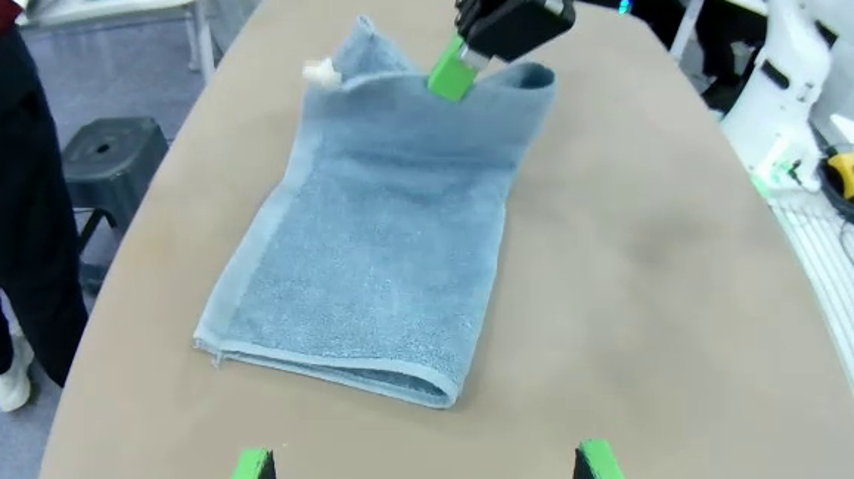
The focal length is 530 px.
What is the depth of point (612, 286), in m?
0.384
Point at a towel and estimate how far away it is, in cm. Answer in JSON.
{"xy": [382, 243], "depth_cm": 38.0}
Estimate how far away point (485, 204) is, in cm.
41.7
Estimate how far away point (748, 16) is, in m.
1.527
